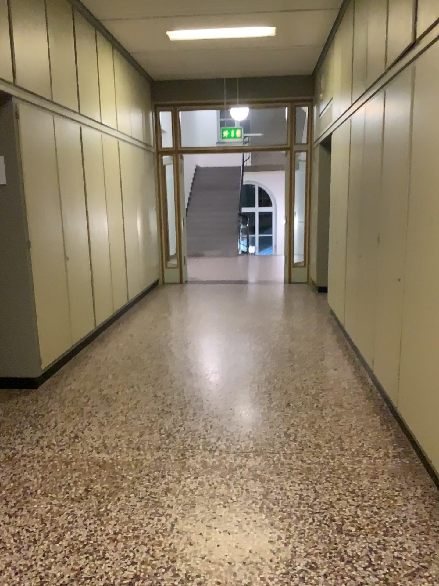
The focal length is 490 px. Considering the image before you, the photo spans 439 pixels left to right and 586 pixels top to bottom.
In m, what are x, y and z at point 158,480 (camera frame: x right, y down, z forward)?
(-0.32, 1.02, 2.57)

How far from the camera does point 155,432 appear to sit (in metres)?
3.09

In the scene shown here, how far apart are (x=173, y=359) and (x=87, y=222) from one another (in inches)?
64.9

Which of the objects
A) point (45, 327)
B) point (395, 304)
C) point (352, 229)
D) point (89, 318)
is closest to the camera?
point (395, 304)

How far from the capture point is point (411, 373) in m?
2.70

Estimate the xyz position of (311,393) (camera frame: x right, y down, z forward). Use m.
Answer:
(0.69, 0.80, 3.64)

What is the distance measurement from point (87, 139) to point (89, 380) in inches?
95.8

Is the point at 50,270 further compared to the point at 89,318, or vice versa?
the point at 89,318

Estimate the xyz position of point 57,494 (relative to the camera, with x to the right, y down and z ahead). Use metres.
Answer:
(-0.81, 1.05, 2.46)

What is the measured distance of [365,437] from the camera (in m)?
2.97

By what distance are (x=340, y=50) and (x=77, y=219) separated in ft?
10.1

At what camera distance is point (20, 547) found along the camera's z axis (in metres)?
2.10

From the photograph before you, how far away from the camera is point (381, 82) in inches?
126

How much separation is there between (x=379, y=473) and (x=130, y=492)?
131 cm

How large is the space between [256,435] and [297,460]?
1.21ft

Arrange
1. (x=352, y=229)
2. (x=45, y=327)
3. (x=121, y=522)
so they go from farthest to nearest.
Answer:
1. (x=352, y=229)
2. (x=45, y=327)
3. (x=121, y=522)

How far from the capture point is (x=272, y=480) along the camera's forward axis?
100 inches

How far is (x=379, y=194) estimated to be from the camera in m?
3.35

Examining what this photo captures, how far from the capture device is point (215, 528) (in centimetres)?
219

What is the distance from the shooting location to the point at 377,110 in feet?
11.0

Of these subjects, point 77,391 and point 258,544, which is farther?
point 77,391

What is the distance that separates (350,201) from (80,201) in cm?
256

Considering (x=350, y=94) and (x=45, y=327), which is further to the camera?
(x=350, y=94)
